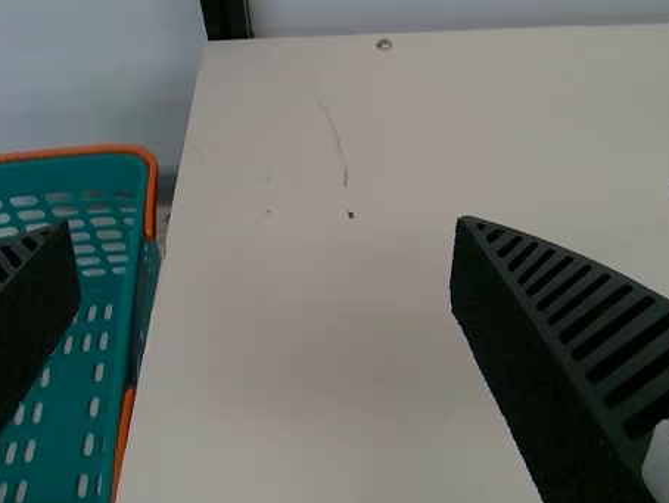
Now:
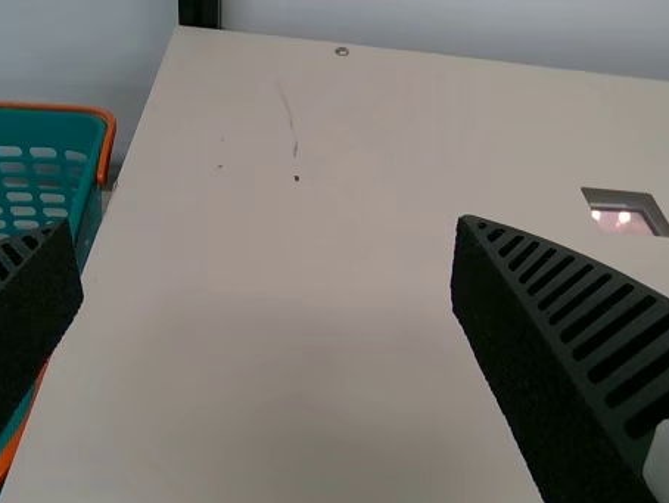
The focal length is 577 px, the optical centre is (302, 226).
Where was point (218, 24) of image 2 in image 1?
[249, 31]
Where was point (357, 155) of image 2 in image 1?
[412, 174]
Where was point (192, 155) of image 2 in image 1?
[238, 200]
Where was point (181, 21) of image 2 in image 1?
[210, 35]
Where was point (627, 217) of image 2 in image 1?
out of view
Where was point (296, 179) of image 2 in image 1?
[350, 216]
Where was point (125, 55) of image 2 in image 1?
[159, 73]
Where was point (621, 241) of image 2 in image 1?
out of view
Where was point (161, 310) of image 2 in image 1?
[226, 390]
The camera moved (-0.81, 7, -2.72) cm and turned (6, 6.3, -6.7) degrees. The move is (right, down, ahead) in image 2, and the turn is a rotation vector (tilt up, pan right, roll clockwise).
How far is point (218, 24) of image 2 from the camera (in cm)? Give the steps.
In image 1: (249, 31)
Lens distortion: small
Without the rotation = (249, 31) rotated by (-6, -6.3, 6.7) degrees = (206, 86)
Shift in y = 86 − 24 = 62 px
Pixels from centre = 86 − 226 = -140 px
Depth = (focal length × move down − pixels from centre × move ahead) / shift = (577 × 7 − (-140) × (-2.72)) / 62 = (4039 − 380.8) / 62 = 3658.2 / 62 = 59.0 cm
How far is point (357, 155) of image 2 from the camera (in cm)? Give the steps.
In image 1: (412, 174)
Lens distortion: small
Without the rotation = (412, 174) rotated by (-6, -6.3, 6.7) degrees = (349, 244)
Shift in y = 244 − 155 = 89 px
Pixels from centre = 244 − 226 = 18 px
Depth = (focal length × move down − pixels from centre × move ahead) / shift = (577 × 7 − 18 × (-2.72)) / 89 = (4039 − (-48.96)) / 89 = 4087.96 / 89 = 45.9 cm
